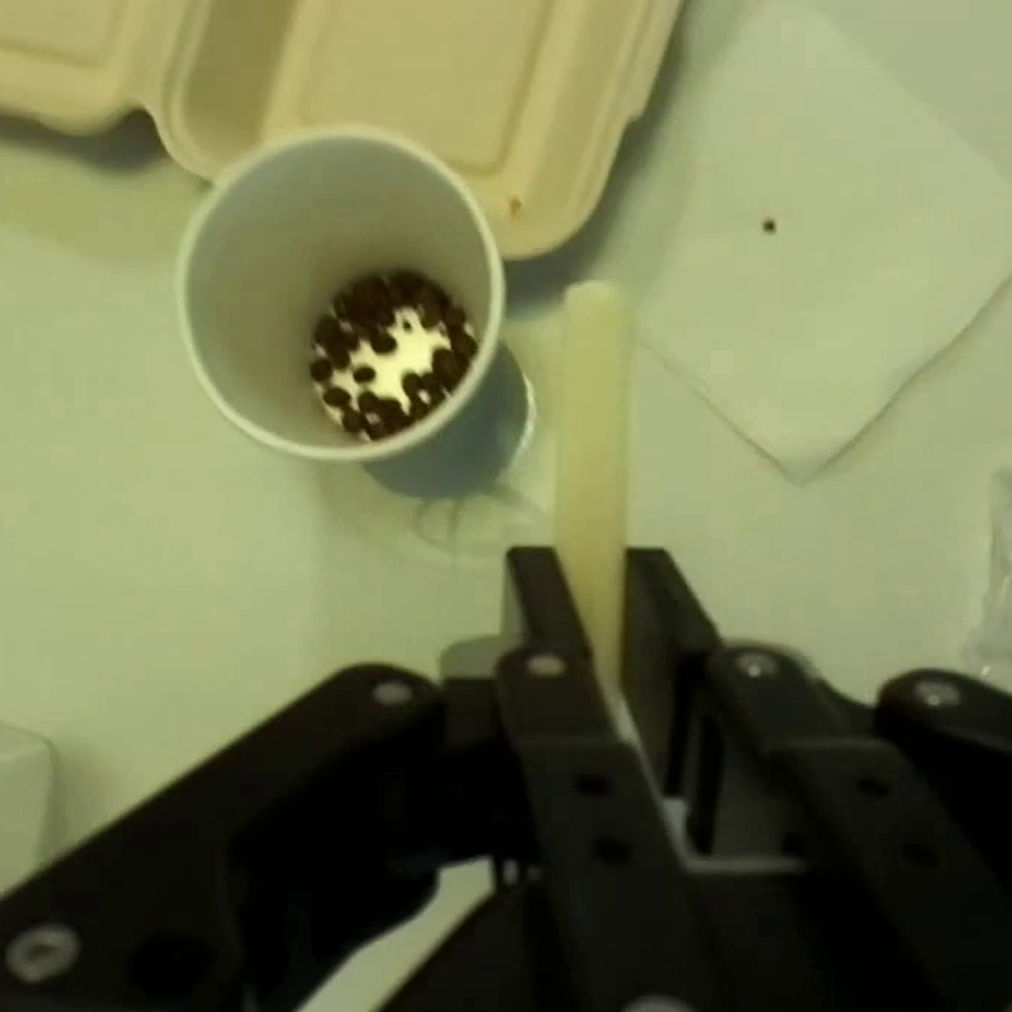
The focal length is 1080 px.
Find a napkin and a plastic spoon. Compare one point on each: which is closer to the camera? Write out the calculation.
Napkin: pixel (839, 297), depth: about 37.4 cm
Plastic spoon: pixel (594, 417), depth: about 16.6 cm
Comparison: 16.6 < 37.4
Closer: plastic spoon
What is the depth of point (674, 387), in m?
0.383
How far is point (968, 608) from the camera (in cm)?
36.4
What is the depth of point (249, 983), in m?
0.092
